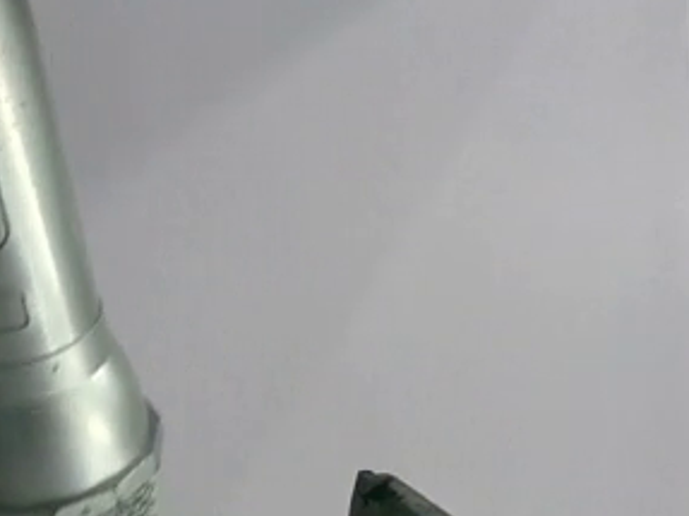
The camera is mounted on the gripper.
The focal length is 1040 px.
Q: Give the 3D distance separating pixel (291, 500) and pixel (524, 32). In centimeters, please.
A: 44.2 centimeters
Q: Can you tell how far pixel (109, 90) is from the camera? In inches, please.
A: 31.6 inches
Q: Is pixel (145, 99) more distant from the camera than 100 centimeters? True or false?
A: false
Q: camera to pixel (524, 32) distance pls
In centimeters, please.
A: 93.7 centimeters
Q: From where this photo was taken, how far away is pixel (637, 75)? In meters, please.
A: 0.968 meters
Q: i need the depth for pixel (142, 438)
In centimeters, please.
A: 20.5 centimeters
